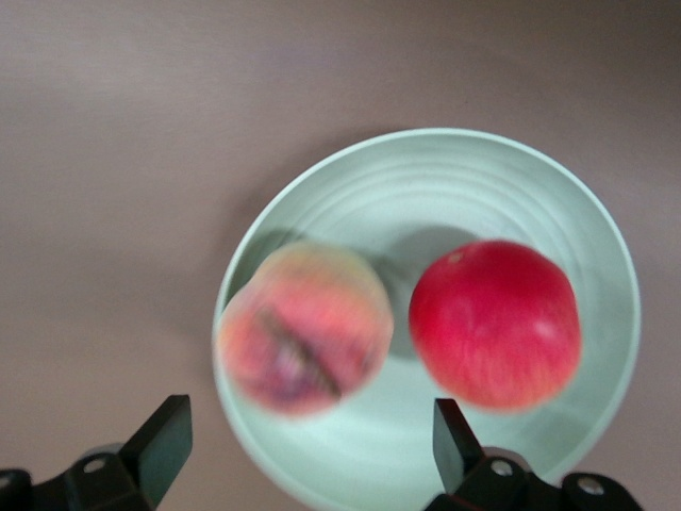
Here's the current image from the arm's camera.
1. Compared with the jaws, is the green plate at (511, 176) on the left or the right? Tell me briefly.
Right for the green plate at (511, 176).
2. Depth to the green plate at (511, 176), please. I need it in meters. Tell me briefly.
Depth: 0.22m.
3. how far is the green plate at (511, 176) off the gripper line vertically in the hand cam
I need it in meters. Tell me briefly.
Just 0.10m up.
